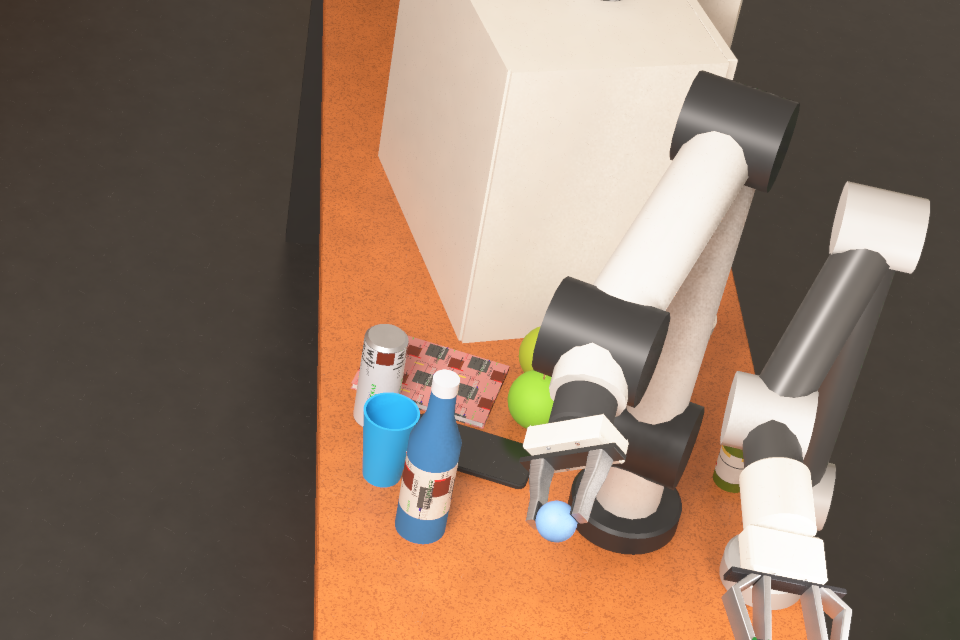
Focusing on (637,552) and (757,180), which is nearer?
(757,180)

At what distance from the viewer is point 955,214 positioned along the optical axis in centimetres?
432.9

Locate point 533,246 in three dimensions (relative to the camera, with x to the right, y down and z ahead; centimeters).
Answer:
(6.8, -9.3, 267.9)

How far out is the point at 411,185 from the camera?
2.90m

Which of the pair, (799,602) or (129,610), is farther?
(129,610)

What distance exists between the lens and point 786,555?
2061 millimetres

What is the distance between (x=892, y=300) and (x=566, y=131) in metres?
1.66

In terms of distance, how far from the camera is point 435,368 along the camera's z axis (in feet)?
8.83

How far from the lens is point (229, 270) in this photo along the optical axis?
3851 millimetres

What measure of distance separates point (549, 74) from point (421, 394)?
43.7 centimetres

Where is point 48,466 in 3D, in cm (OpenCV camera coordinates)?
(-69.2, 23.5, 340.3)

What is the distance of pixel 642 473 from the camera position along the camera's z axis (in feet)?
7.99

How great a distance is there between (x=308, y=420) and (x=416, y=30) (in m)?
0.96

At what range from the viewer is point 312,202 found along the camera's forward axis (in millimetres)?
3883

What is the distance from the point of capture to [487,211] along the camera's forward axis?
103.07 inches

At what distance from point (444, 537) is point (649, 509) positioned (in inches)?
9.59

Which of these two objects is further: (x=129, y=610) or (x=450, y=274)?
(x=129, y=610)

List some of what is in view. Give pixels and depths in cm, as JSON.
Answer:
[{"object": "ball", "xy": [555, 521], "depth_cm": 200.9}, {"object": "bottle", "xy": [430, 465], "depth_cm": 238.4}]
